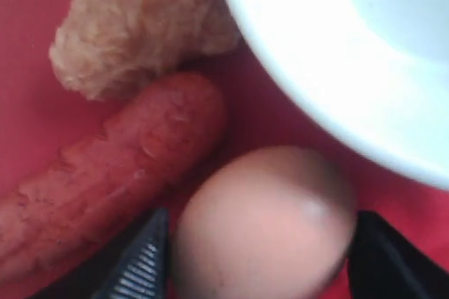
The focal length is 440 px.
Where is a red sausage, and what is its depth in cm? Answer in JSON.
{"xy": [110, 175], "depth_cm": 12.0}
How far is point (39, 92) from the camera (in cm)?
14.9
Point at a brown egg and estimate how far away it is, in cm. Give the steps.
Position in the image: (263, 233)
Edge pixels: (202, 185), (319, 293)
Apparent span = √((319 - 202)² + (293 - 185)²) = 159 px
Real span ≈ 3.9 cm
Distance from the camera = focal length × real span / apparent span = 440 × 3.9 / 159 = 10.8 cm
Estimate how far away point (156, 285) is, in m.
0.11
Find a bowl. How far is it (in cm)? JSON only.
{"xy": [401, 38], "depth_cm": 12.2}
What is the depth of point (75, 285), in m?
0.08
